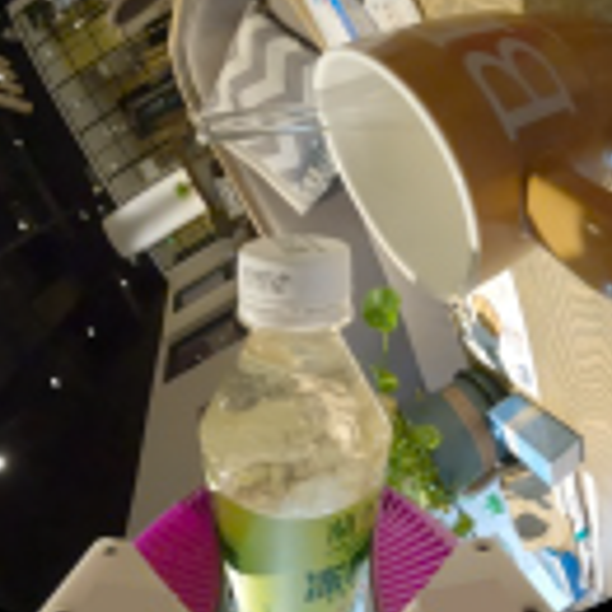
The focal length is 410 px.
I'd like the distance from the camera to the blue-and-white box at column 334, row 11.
27 cm
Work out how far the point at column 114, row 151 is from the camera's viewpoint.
528 cm
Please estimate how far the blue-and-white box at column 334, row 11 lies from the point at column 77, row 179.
596 cm
